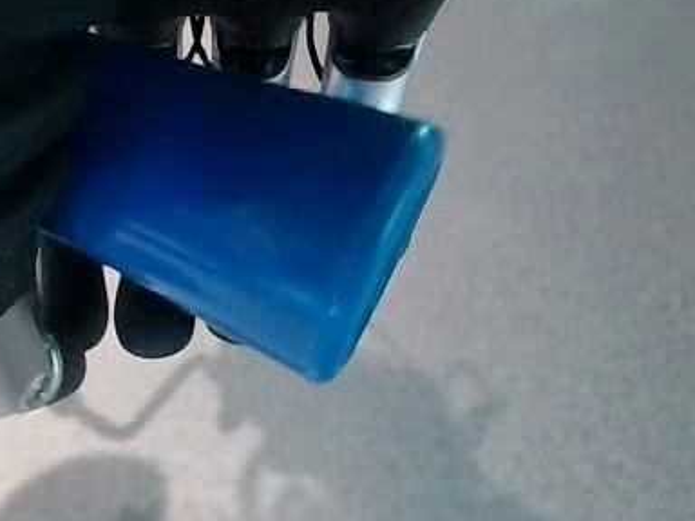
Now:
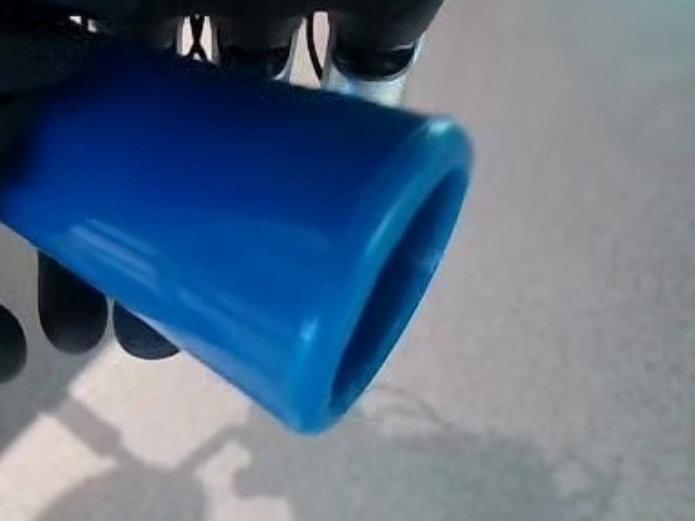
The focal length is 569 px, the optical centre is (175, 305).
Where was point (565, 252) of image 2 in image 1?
[474, 188]
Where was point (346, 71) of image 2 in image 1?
on the gripper
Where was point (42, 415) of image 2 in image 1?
hidden
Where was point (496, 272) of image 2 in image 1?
hidden
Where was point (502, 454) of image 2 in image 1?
[417, 381]
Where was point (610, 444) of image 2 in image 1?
[507, 364]
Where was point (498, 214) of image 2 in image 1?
hidden
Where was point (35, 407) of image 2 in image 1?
out of view
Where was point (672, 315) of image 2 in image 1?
[563, 243]
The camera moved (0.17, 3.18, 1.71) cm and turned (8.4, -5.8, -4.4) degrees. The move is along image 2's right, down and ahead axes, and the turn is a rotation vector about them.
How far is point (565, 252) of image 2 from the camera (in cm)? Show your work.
In image 1: (474, 188)
Lens distortion: small
With the camera's turn undone = (474, 188) rotated by (-8.4, 5.8, 4.4) degrees = (551, 295)
Shift in y = 295 - 252 = 43 px
Pixels from centre = 295 - 305 = -10 px
Depth = (focal length * move down - pixels from centre * move ahead) / shift = (569 * 3.18 - (-10) * 1.71) / 43 = (1809.42 - (-17.1)) / 43 = 1826.52 / 43 = 42.5 cm
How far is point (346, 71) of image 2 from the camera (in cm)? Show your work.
In image 1: it moves with the camera, so can't triangulate
Estimated depth ~ 10.0 cm
